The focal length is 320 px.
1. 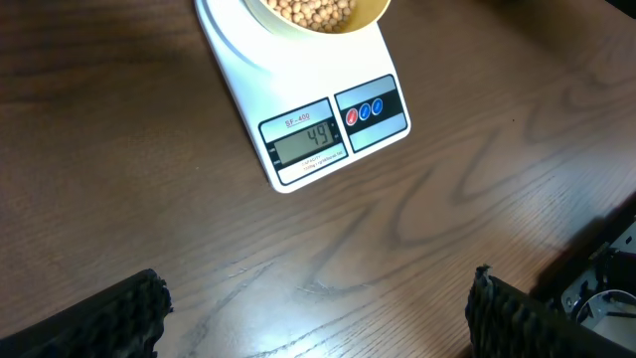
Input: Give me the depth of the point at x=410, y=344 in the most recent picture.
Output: It's 324 mm away.
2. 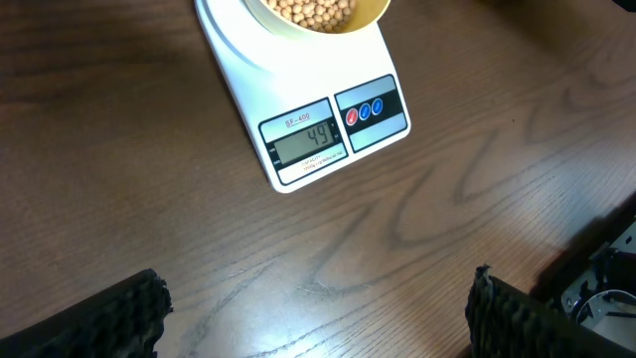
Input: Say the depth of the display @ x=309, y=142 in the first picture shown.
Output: I'd estimate 275 mm.
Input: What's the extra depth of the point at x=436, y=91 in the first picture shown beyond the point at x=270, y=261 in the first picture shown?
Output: 78 mm more distance.
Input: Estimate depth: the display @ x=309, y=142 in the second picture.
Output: Somewhere near 274 mm.
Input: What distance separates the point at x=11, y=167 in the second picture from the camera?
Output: That's 213 mm.
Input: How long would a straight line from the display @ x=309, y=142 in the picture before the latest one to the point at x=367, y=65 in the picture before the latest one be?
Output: Close to 93 mm.
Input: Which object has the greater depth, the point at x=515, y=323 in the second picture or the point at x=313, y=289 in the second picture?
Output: That would be the point at x=313, y=289 in the second picture.
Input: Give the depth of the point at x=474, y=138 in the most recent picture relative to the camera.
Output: 372 mm or so.
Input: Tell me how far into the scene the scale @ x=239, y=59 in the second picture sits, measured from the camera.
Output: Roughly 250 mm from the viewpoint.
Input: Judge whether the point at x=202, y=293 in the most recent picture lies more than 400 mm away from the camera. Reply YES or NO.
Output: NO.
